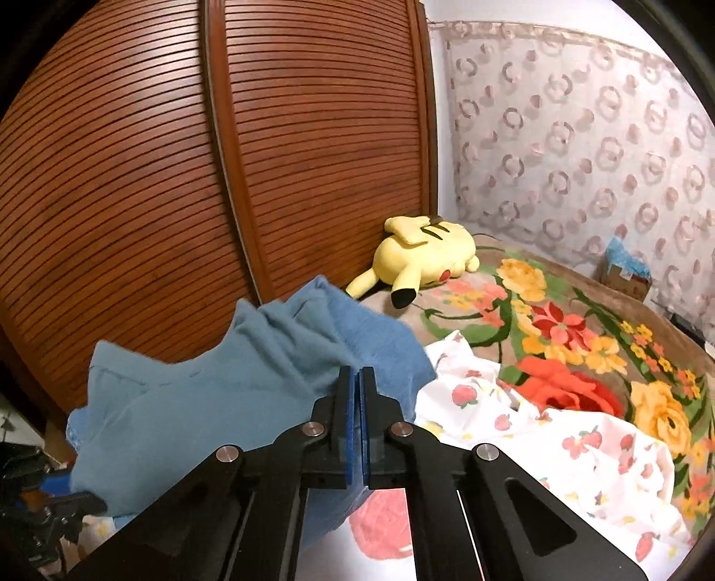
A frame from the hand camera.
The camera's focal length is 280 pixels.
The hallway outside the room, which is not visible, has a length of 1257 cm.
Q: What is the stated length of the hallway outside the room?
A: 1257 cm
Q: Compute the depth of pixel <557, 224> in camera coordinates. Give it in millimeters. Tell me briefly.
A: 1319 mm from the camera.
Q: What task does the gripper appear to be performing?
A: The gripper appears to be handling a piece of blue cloth.
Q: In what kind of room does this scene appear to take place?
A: A bedroom
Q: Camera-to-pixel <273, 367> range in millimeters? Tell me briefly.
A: Roughly 156 mm.
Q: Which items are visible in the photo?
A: Blue cloth, plush toy, floral blanket, fruit-print fabric, slatted doors, curtain, small box
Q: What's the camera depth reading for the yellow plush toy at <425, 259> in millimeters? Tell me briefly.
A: It's about 767 mm away.
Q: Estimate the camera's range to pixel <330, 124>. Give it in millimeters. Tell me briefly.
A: Approximately 611 mm.
